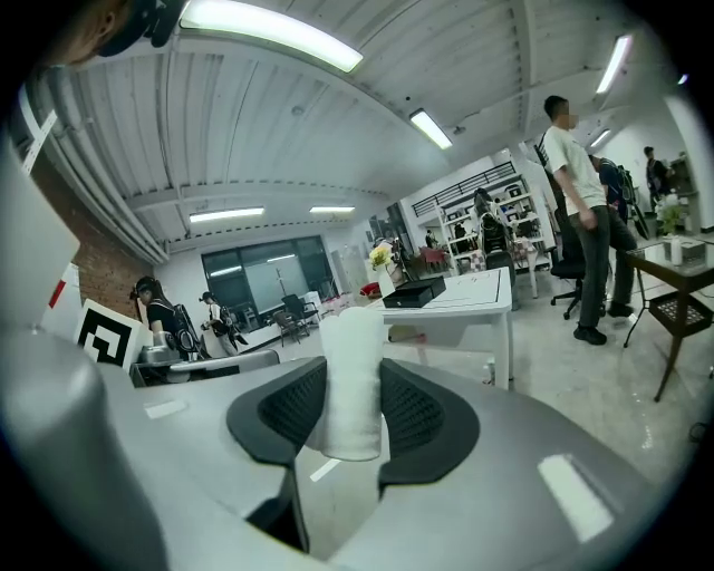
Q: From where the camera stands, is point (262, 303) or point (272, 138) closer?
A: point (272, 138)
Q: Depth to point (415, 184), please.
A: about 4.26 m
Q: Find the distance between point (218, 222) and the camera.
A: about 2.90 m
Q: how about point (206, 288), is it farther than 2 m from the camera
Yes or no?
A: yes
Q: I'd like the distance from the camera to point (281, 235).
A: about 4.65 m
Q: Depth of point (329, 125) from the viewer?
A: about 1.71 m
